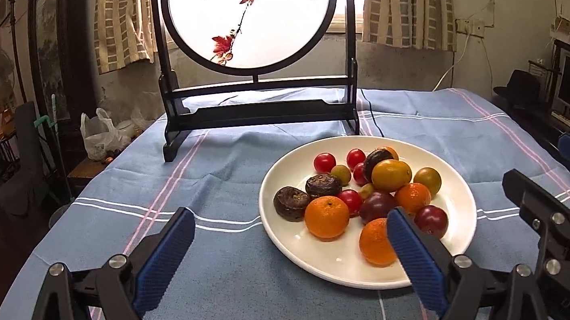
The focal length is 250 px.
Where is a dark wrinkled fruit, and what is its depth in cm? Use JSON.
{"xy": [290, 200], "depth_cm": 26.3}
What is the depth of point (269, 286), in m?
0.20
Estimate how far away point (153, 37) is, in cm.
101.8
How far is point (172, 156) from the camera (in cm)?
41.2
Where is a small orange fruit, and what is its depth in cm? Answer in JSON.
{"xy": [328, 213], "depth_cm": 22.9}
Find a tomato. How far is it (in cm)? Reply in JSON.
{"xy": [323, 162], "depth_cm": 32.9}
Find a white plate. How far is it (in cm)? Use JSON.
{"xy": [339, 262], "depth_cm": 21.3}
